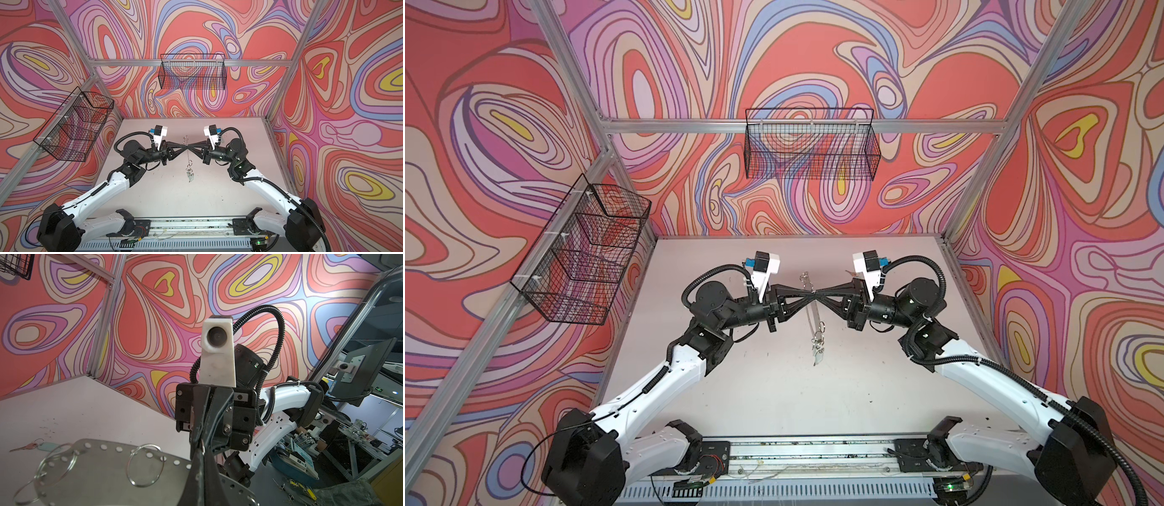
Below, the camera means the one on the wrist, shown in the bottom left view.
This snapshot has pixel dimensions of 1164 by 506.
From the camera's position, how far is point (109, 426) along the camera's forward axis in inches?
20.24

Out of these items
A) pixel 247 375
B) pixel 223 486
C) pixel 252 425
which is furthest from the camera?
pixel 247 375

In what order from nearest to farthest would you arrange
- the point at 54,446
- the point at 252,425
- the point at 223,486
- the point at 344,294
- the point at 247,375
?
the point at 223,486 → the point at 252,425 → the point at 247,375 → the point at 54,446 → the point at 344,294

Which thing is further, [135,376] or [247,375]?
[135,376]

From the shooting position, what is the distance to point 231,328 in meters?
0.152

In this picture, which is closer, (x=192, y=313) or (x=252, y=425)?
(x=252, y=425)

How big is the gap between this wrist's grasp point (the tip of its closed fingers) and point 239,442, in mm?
91

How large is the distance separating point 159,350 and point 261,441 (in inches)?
22.78

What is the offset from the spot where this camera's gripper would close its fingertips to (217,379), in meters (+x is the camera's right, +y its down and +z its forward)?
(0.019, -0.048, 0.089)

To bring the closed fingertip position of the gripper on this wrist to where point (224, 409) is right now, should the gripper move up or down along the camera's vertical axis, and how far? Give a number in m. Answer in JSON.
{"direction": "up", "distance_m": 0.022}

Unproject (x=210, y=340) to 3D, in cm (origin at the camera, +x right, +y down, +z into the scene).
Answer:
(0.9, -4.0, 16.3)

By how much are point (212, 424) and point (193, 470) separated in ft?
0.151

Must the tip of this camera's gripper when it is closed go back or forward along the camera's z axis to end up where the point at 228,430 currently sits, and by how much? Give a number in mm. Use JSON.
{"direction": "forward", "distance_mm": 60}

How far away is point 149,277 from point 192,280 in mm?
198

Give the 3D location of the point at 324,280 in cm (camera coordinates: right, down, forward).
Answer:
(50.4, -37.5, 58.0)

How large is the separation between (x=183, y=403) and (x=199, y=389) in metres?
0.037

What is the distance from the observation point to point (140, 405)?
696 mm

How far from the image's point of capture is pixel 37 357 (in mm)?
502

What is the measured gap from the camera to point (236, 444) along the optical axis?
0.559 ft

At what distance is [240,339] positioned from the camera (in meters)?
0.660

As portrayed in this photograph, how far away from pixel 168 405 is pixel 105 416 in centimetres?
30.1

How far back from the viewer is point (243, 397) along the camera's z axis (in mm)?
177

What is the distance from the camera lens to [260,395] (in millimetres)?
330

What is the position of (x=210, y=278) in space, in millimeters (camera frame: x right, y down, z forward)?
(36, -404, 611)

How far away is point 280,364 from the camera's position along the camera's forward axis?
2.221ft

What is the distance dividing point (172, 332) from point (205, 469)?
67.4cm

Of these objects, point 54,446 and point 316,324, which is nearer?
point 54,446
